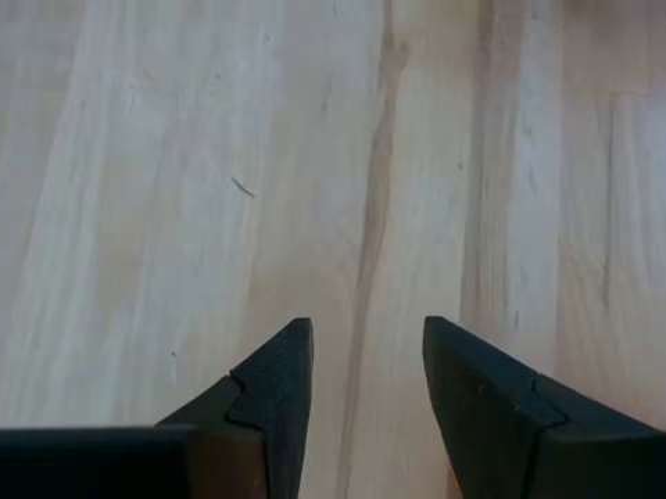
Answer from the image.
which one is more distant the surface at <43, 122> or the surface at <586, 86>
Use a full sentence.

From the camera's viewpoint, the farther of the surface at <43, 122> and the surface at <586, 86> is the surface at <586, 86>.

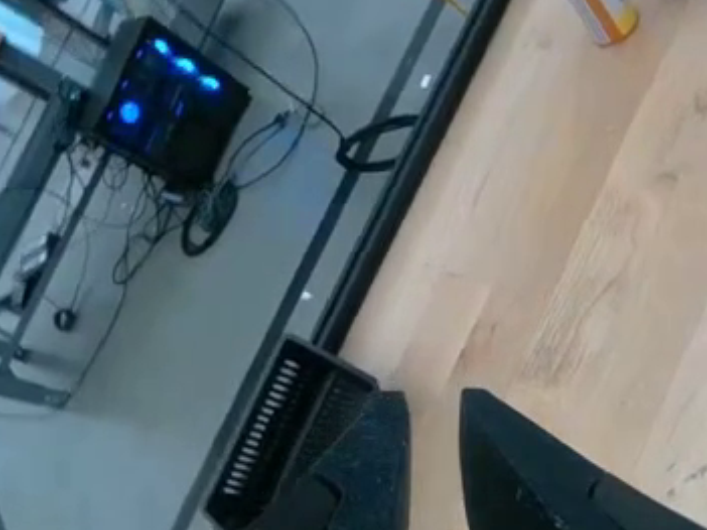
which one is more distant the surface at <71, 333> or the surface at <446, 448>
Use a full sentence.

From the camera's viewpoint, the farther of the surface at <71, 333> and the surface at <446, 448> is the surface at <71, 333>.

